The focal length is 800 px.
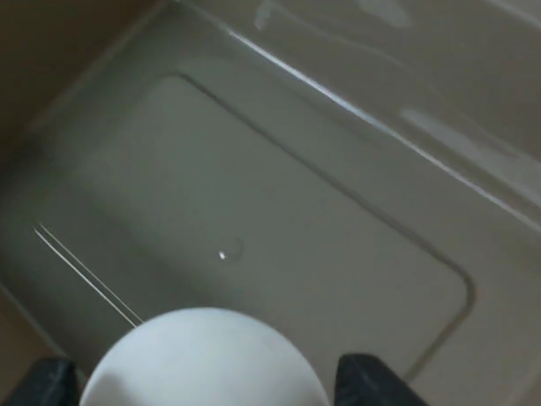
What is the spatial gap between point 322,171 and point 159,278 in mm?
82

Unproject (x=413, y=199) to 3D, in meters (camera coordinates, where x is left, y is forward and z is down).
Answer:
(-0.057, 0.330, -0.001)

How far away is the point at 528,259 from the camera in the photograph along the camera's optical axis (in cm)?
31.3

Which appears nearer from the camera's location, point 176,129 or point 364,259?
point 364,259

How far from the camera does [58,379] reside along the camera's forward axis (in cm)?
10.3

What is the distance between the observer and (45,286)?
34.0 centimetres

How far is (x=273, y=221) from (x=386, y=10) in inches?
3.75

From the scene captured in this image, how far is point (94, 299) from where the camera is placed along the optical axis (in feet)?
1.094

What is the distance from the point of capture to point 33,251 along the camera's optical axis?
1.142 feet

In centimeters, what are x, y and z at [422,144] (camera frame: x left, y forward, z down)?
(-6.2, 33.8, -2.4)

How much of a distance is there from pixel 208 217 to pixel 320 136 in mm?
60

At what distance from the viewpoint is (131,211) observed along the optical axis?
0.348 m

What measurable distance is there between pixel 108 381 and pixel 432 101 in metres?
0.234

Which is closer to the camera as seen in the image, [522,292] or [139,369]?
[139,369]

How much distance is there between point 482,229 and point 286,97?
101 millimetres

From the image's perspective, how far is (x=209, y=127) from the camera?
1.181 ft

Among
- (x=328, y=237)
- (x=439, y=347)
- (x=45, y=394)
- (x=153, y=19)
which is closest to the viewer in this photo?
(x=45, y=394)

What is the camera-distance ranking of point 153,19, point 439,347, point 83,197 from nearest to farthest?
point 439,347, point 83,197, point 153,19

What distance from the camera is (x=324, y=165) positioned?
0.343 meters

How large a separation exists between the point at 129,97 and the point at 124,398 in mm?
282

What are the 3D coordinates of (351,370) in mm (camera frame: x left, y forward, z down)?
(-11, 111, 23)

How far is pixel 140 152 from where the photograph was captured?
1.182 ft

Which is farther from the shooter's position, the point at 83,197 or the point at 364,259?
the point at 83,197
